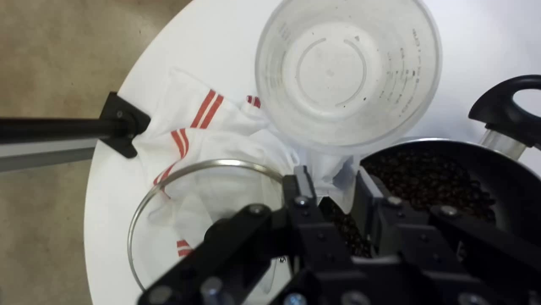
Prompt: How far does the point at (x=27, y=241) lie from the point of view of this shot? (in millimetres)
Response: 1654 millimeters.

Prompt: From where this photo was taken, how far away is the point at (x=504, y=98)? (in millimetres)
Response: 281 millimeters.

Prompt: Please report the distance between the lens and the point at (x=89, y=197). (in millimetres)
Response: 548 millimeters.

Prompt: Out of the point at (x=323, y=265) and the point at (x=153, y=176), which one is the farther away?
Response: The point at (x=153, y=176).

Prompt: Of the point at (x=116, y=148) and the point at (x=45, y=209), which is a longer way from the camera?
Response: The point at (x=45, y=209).

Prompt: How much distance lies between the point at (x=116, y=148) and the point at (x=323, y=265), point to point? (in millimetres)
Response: 505 millimeters.

